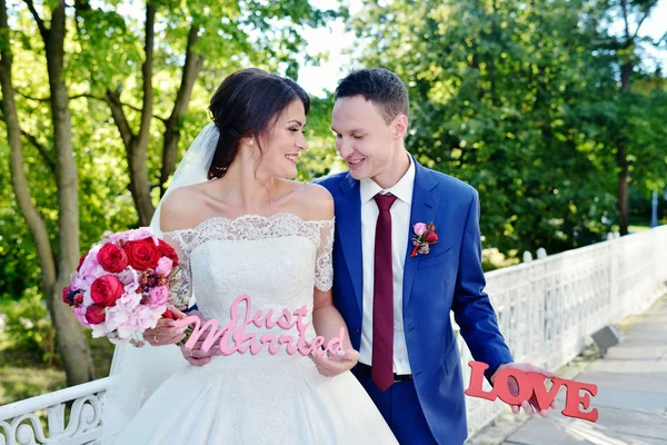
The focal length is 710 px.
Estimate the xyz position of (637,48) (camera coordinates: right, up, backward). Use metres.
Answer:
(6.46, 3.69, -14.98)

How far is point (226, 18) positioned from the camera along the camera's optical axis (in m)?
8.41

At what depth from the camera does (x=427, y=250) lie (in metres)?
2.76

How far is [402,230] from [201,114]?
7843 millimetres

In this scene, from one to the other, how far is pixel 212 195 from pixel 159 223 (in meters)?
0.25

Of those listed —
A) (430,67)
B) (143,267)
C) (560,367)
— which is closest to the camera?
(143,267)

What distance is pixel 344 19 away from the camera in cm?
915

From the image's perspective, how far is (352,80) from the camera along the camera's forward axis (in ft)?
9.37

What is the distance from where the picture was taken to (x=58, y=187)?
853cm

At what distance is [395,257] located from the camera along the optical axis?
287cm

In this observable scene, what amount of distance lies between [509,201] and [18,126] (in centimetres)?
904

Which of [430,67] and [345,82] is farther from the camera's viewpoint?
[430,67]

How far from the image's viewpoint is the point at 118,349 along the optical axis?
3176 mm

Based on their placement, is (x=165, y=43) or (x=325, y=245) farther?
(x=165, y=43)

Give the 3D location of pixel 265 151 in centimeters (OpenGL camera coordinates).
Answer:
(-26, 27, -273)

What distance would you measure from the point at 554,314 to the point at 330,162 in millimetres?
5887

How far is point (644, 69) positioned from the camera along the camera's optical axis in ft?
49.1

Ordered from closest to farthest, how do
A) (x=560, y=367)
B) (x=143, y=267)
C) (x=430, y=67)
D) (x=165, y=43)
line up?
1. (x=143, y=267)
2. (x=560, y=367)
3. (x=165, y=43)
4. (x=430, y=67)

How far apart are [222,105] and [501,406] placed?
4420 mm

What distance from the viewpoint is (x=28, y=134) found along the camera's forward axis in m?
9.73

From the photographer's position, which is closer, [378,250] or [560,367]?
[378,250]

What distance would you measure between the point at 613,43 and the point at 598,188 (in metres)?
3.16

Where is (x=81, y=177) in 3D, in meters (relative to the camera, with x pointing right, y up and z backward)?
(-3.99, 0.71, -11.18)
